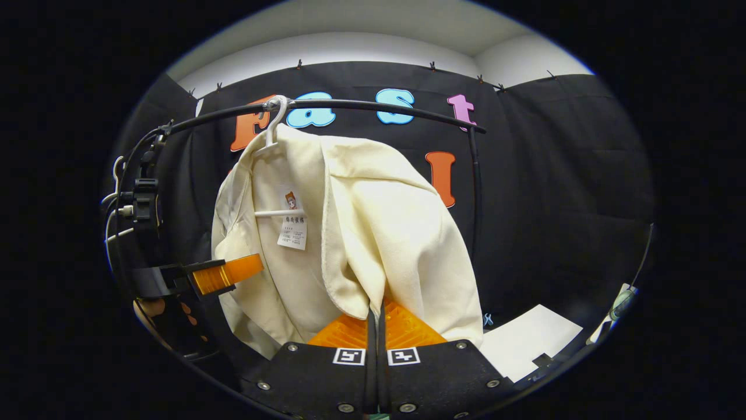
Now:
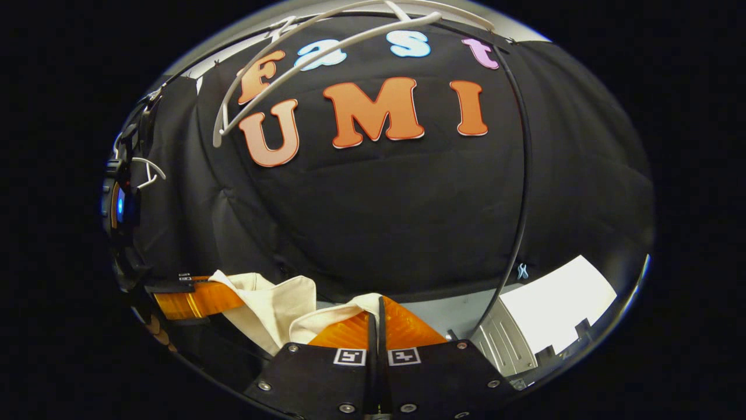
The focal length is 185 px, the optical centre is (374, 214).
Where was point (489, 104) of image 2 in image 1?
[458, 176]
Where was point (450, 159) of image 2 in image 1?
hidden
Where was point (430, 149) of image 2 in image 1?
hidden
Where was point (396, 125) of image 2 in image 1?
hidden
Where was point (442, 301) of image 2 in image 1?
hidden
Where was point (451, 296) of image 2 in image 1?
hidden
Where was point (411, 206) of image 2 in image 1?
hidden
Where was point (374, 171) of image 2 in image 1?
hidden
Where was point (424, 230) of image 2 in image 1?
hidden
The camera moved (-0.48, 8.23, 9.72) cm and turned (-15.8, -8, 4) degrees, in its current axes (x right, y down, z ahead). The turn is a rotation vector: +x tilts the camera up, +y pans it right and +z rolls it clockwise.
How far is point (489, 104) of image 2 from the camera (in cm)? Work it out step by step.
Same point in image 1: (458, 176)
Lens distortion: too large to triangulate
Estimated depth ≈ 55.5 cm
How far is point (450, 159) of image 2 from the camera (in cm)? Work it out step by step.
Same point in image 1: hidden, so can't triangulate
Estimated depth ≈ 68.2 cm
